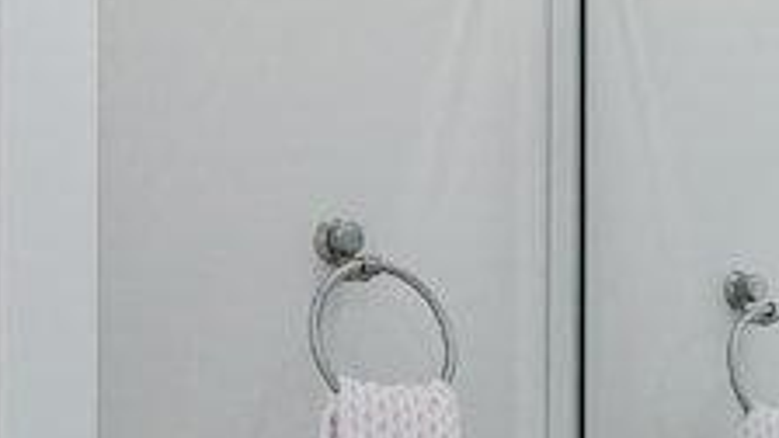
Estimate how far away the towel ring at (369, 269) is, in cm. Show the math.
Opposite edges: (332, 219), (332, 391)
Physical span ≈ 16.4 cm
Apparent span = 391 − 219 = 172 px
Focal length ≈ 1880 px
Distance = focal length × physical span / apparent span = 1880 × 16.4 / 172 = 179.3 cm
